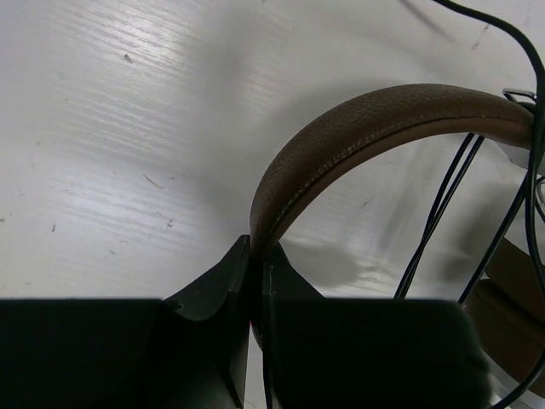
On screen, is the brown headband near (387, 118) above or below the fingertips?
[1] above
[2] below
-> [1] above
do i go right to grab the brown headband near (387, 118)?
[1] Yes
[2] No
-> [1] Yes
